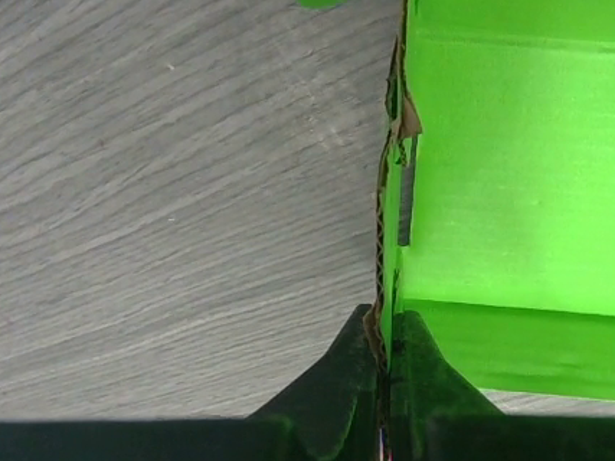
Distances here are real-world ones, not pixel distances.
Quick check: how far is the spot at (198, 221) from the spot at (388, 235)? -> 54mm
Looking at this photo, what's the depth of the spot at (0, 365)? -> 226mm
What's the camera depth reading for the spot at (388, 235)? -> 147mm
